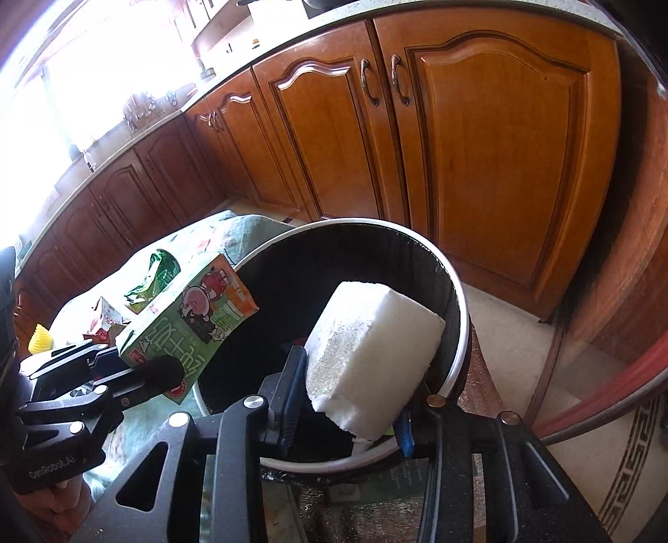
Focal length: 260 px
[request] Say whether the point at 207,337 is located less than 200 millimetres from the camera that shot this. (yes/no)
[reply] yes
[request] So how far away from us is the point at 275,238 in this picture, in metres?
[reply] approx. 0.226 metres
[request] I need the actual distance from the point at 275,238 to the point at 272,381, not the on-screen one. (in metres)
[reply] approx. 0.160 metres
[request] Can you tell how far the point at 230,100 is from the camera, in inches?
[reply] approx. 27.8 inches
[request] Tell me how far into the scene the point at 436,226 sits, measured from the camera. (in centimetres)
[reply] approx. 57.9 centimetres
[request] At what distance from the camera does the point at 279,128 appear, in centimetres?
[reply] approx. 67.9 centimetres
